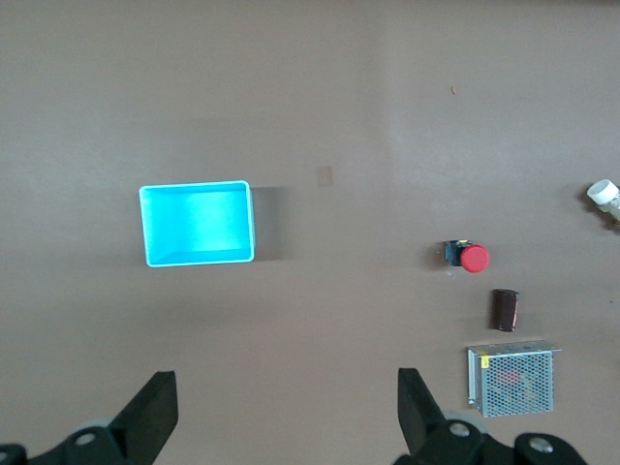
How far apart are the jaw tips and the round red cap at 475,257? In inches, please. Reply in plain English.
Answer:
The round red cap at 475,257 is located 16.0 inches from the end effector's fingertips.
